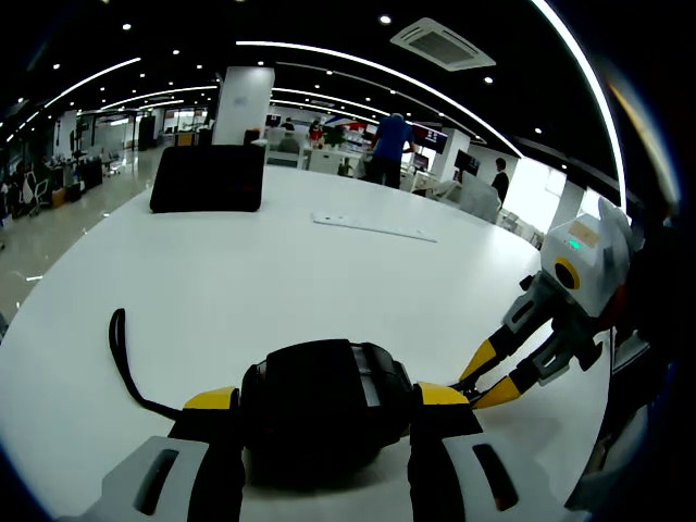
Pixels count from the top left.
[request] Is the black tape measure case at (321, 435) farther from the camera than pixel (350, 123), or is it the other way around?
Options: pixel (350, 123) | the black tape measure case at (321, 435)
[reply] pixel (350, 123)
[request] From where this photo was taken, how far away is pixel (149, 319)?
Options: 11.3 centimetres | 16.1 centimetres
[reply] 16.1 centimetres
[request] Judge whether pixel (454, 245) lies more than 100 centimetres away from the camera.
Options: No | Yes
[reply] No
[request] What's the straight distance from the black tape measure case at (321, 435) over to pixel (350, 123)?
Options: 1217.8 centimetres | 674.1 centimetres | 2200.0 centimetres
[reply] 674.1 centimetres
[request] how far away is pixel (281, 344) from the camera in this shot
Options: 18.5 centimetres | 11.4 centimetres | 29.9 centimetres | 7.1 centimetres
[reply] 18.5 centimetres
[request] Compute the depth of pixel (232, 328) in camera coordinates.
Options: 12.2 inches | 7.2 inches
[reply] 7.2 inches
